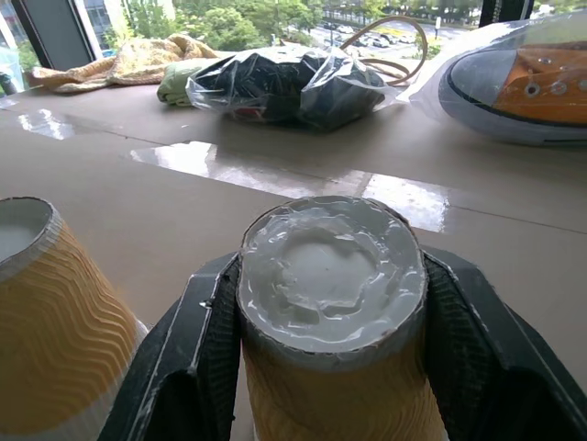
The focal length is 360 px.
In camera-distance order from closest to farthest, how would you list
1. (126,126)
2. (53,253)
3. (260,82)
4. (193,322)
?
1. (193,322)
2. (53,253)
3. (260,82)
4. (126,126)

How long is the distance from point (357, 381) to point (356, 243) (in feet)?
0.103

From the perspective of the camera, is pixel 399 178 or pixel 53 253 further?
pixel 399 178

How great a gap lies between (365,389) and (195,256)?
0.162 m

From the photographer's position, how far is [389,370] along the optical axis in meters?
0.074

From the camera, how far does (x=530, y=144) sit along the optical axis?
28.9 centimetres

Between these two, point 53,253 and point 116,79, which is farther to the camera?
point 116,79

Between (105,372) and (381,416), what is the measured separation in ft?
0.368

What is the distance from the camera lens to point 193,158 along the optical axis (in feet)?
1.164

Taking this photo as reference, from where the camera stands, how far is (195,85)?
0.419 meters

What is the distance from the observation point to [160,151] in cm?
38.2

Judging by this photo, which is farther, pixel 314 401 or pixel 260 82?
pixel 260 82

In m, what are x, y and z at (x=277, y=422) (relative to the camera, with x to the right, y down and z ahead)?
(-0.002, 0.046, 0.084)

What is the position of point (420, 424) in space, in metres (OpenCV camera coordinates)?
(0.032, 0.049, 0.087)

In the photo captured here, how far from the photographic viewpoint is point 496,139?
30.7 cm

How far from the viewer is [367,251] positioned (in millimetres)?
86

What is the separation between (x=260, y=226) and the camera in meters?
0.096

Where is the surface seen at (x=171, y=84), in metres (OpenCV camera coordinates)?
(-0.161, -0.191, 0.504)

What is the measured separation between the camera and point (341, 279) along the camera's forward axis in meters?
0.082

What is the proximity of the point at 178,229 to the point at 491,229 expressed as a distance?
19.7 cm

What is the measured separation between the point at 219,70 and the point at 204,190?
190mm

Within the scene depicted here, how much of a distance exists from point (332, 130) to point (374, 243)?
0.301 metres

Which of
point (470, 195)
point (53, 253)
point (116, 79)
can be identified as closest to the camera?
point (53, 253)
